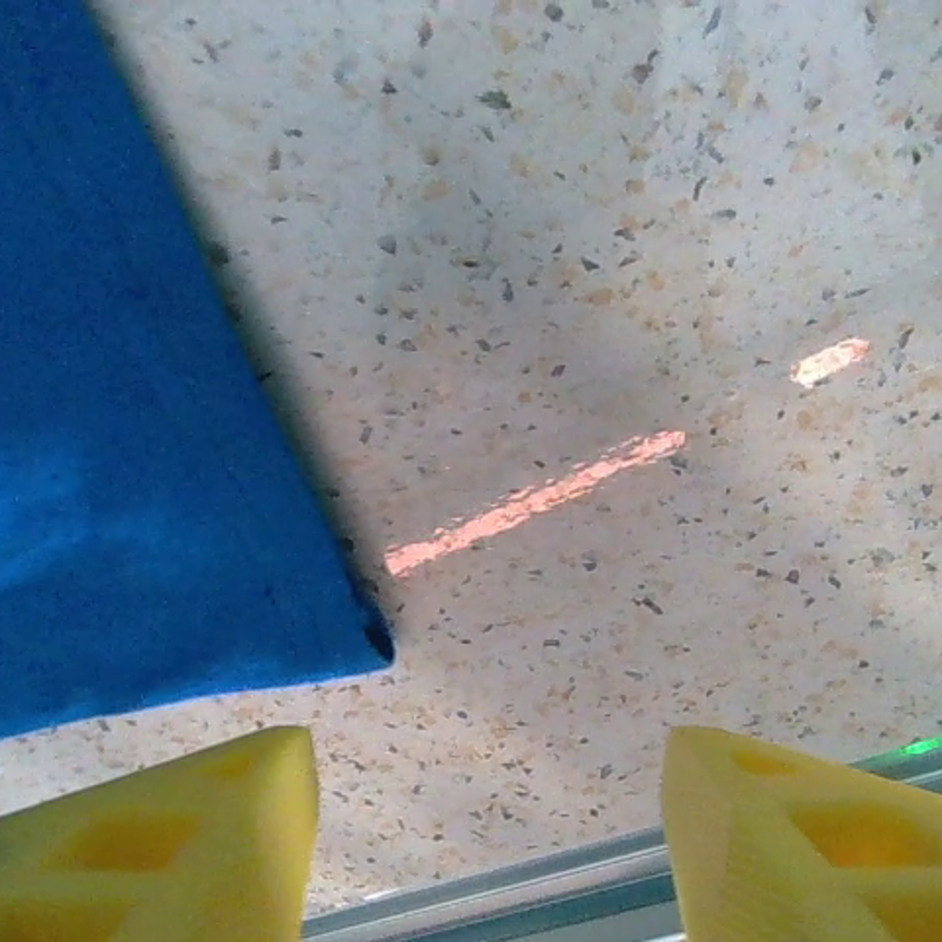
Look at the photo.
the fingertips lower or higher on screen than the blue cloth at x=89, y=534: Lower.
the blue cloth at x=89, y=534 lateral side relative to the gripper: Left.
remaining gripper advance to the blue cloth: 6.1 cm.
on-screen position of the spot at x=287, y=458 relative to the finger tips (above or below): Above.
